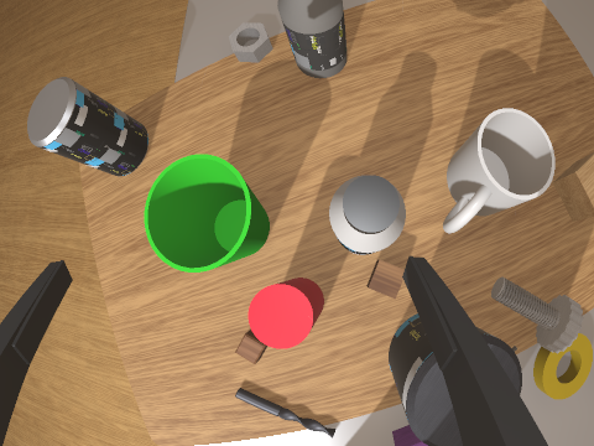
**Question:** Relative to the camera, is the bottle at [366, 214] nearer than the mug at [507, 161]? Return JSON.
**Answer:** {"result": true}

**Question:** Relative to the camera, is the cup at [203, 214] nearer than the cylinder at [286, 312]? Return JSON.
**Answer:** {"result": false}

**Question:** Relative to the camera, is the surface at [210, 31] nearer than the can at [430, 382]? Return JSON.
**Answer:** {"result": false}

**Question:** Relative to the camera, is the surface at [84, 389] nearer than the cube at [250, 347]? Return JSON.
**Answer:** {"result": false}

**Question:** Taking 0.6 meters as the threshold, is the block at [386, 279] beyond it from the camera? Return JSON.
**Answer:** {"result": false}

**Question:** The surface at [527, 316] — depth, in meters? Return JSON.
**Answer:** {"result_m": 0.226}

